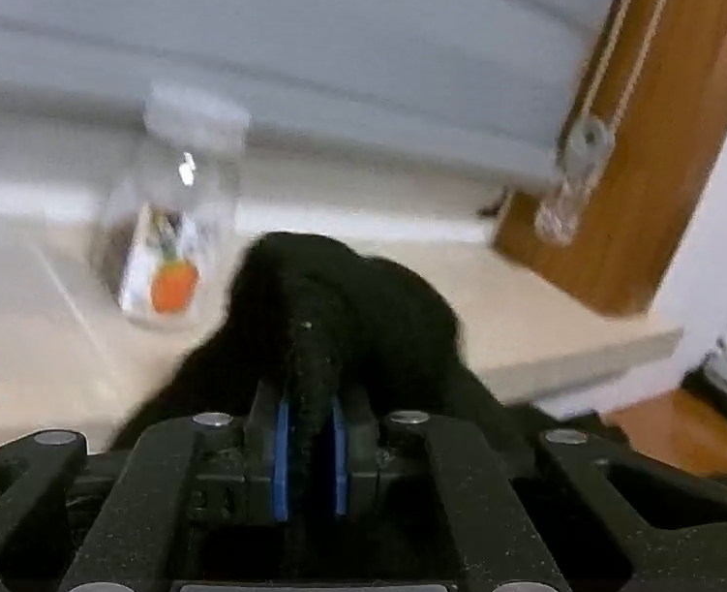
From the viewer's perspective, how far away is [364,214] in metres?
0.452

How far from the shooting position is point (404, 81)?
1.216 feet

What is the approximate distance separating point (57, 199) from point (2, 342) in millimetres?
104

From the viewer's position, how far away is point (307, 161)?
1.292ft

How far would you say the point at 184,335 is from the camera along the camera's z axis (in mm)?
272

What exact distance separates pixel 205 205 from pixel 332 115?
4.23 inches

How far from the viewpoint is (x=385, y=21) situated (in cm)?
34.2

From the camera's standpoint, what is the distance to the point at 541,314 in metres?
0.460

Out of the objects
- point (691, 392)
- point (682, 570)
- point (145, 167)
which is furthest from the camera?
point (691, 392)

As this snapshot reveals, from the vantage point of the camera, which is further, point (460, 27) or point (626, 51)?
point (626, 51)

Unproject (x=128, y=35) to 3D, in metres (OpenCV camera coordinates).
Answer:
(-0.092, -0.101, 0.260)

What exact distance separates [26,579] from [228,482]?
1.20 inches

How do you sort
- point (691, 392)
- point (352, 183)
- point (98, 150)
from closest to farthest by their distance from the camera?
point (98, 150)
point (352, 183)
point (691, 392)

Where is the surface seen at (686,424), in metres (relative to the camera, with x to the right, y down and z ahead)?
(0.341, 0.142, 0.708)

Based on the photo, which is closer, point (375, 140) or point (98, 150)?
point (98, 150)

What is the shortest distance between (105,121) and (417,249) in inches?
9.64

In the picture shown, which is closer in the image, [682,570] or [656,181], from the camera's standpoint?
[682,570]

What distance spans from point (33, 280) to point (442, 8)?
0.809 ft

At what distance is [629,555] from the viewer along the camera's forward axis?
2.71 inches

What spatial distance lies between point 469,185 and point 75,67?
0.313 meters

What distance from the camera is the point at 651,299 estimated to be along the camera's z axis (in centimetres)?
53.5

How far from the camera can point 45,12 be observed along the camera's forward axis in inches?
9.19

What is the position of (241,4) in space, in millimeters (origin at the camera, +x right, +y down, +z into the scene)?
(-51, -123, 287)
